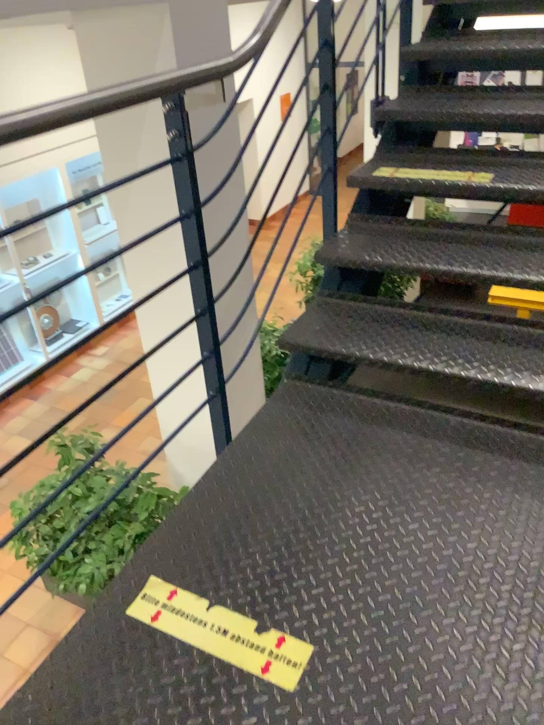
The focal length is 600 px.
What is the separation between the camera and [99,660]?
3.98 ft

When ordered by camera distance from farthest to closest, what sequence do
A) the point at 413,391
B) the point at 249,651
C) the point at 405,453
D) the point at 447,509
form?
the point at 413,391 → the point at 405,453 → the point at 447,509 → the point at 249,651

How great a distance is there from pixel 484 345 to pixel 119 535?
7.53ft

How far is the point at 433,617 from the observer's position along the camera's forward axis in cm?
123

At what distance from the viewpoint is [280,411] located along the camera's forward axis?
190 cm

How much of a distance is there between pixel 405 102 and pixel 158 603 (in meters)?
2.00

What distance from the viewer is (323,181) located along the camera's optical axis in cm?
218

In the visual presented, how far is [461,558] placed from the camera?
1354mm

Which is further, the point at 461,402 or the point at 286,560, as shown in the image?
the point at 461,402

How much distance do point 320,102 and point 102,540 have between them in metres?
2.48

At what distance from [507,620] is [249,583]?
1.77 ft

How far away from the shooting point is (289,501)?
1552 mm

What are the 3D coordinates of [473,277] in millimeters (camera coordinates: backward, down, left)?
(-1879, -240, -630)

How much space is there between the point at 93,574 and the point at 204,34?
2783 mm

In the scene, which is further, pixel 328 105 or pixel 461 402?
pixel 328 105

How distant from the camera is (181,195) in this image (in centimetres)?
157

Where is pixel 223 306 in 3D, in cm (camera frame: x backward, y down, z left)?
(-327, -26, 25)

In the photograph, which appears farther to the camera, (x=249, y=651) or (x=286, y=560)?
(x=286, y=560)

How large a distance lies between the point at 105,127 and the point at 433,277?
1983 millimetres

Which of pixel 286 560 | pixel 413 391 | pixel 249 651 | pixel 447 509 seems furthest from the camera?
pixel 413 391

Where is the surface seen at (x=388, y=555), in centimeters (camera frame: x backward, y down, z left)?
(-138, 46, -27)

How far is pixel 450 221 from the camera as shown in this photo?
6.87 ft

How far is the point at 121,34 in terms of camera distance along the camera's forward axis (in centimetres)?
286
